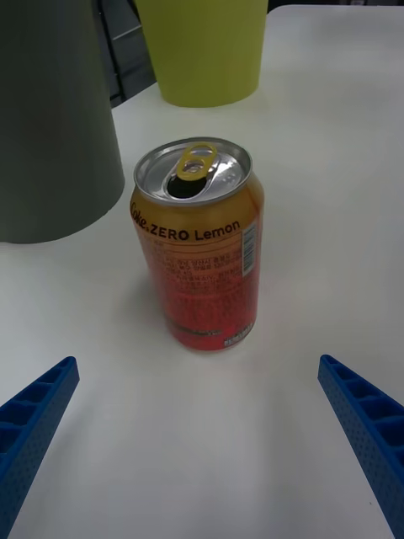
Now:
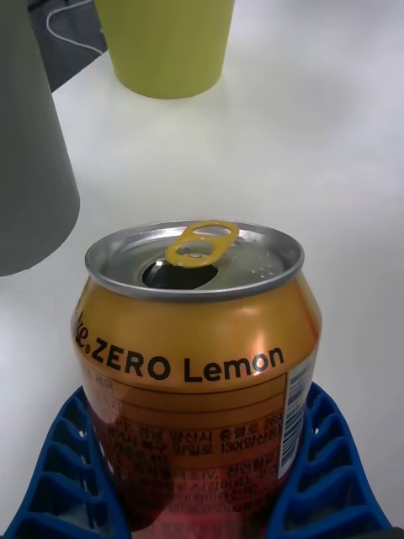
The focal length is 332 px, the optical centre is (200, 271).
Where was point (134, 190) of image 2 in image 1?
hidden
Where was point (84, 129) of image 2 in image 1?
[133, 133]
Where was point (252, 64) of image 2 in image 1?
[286, 78]
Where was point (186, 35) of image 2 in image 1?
[223, 42]
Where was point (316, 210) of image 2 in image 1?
[365, 173]
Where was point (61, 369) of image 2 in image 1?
[96, 314]
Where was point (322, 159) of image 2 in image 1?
[366, 135]
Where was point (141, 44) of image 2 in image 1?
[183, 55]
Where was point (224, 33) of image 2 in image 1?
[258, 43]
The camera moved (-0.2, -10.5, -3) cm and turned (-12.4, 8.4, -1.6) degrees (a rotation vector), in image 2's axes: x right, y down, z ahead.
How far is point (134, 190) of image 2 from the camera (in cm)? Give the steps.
Match in image 1: hidden, so can't triangulate
Estimated depth: about 37.1 cm
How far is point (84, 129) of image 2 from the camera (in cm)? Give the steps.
Match in image 1: (133, 133)
Lens distortion: small
Without the rotation = (133, 133) rotated by (12.4, -8.4, 1.6) degrees = (73, 27)
Parallax in y = 27 - 129 = -102 px
Pixels from centre = 27 - 271 = -244 px
Depth = (focal length * move down - pixels from centre * move ahead) / parallax = (332 * (-10.5) - (-244) * (-3)) / (-102) = (-3486 - 732) / (-102) = -4218 / (-102) = 41.4 cm
